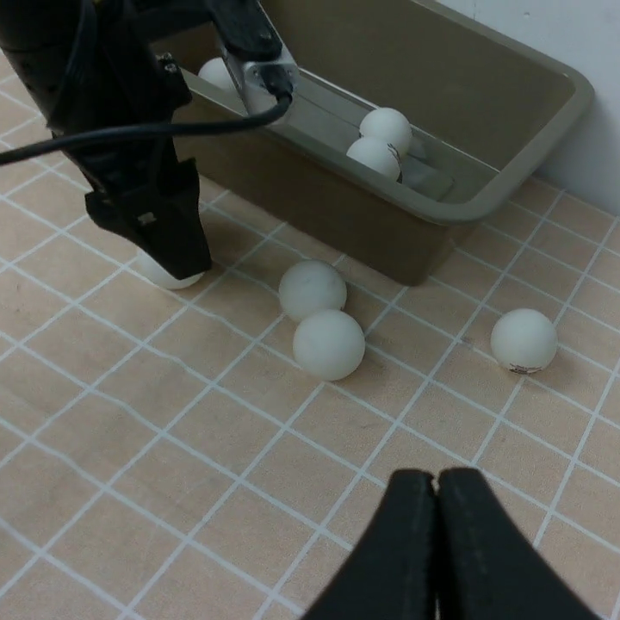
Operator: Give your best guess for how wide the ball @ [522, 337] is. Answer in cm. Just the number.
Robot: 3.8
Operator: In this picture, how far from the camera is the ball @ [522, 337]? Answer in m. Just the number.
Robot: 0.456
